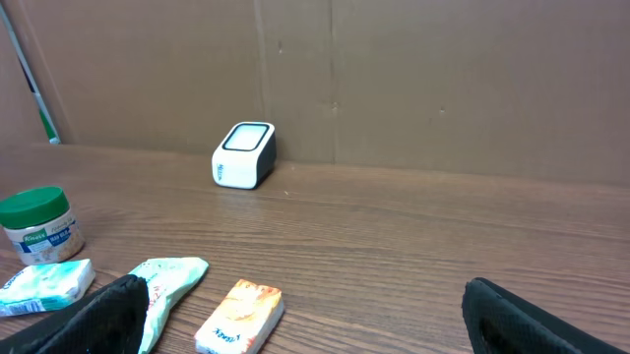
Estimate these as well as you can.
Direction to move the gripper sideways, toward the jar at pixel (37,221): left.
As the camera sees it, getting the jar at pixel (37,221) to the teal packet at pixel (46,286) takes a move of 1.8 inches to the right, 2.4 inches down and 1.7 inches back.
